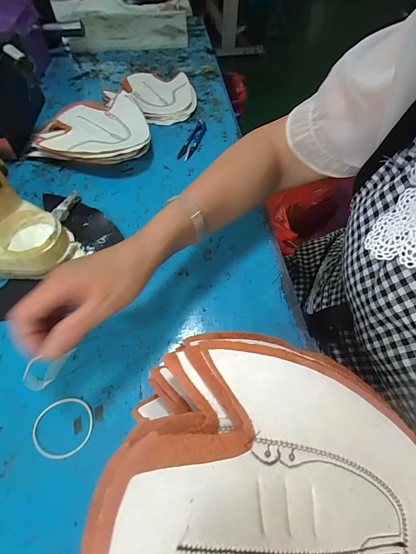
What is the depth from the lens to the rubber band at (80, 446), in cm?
27.1
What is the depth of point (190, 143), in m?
0.533
